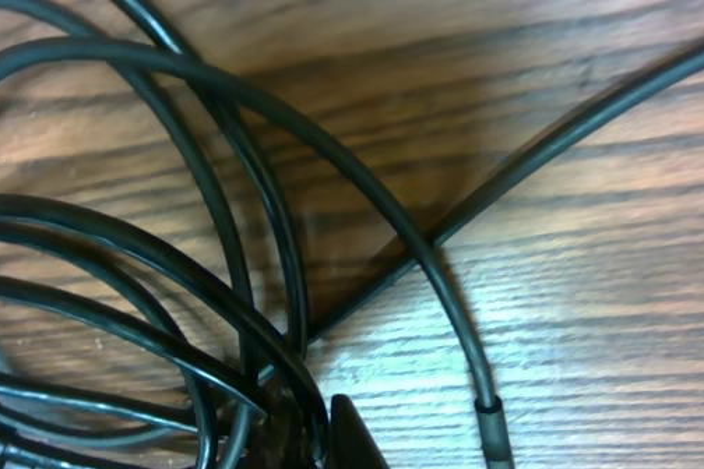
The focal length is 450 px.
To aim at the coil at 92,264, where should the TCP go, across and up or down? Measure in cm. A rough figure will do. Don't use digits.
left: five centimetres; up: two centimetres

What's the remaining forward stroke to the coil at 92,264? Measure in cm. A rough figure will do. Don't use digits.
two centimetres

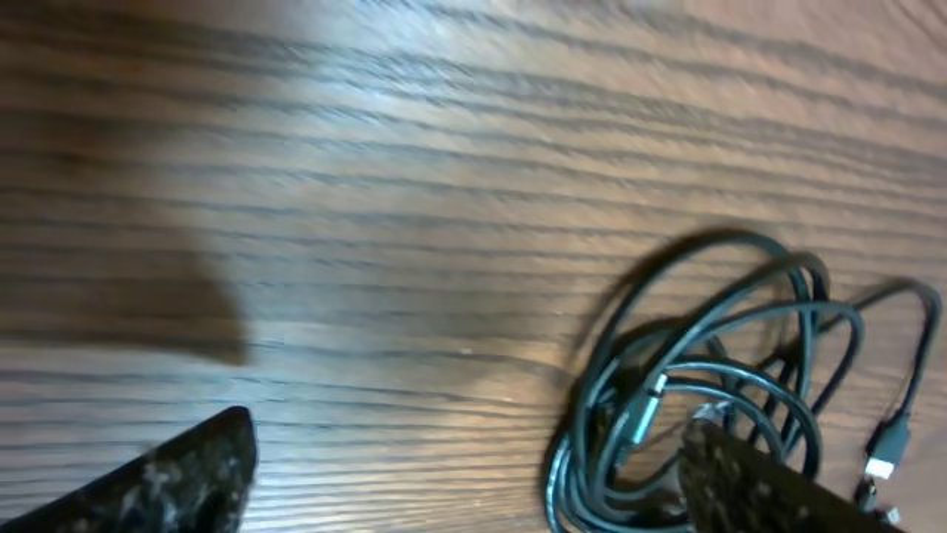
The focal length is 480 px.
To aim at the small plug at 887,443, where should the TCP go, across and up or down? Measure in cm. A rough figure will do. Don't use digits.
right: twenty-five centimetres; down: fifteen centimetres

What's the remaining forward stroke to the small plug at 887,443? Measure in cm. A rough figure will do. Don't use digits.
fourteen centimetres

